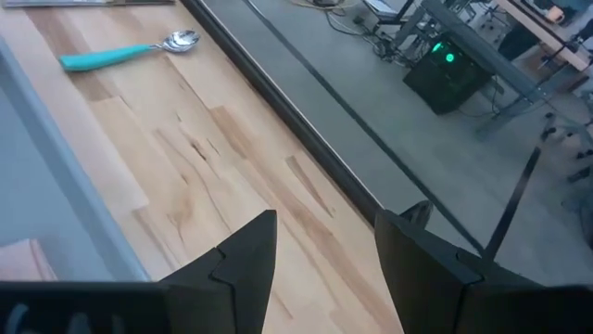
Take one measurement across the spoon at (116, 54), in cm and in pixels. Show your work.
Real span ≈ 18.8 cm
Opposite edges: (62, 65), (198, 38)
Span in the image = √((198 − 62)² + (65 − 38)²) = 139 px
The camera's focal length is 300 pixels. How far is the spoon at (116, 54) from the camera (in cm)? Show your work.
Distance = focal length × real span ÷ span in the image = 300 × 18.8 ÷ 139 = 40.6 cm
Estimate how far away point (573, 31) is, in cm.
228.5
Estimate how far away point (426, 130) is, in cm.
240.2
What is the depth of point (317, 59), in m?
2.325
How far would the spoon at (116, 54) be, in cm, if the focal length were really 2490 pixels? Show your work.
Distance = focal length × real span ÷ span in the image = 2490 × 18.8 ÷ 139 = 336.8 cm
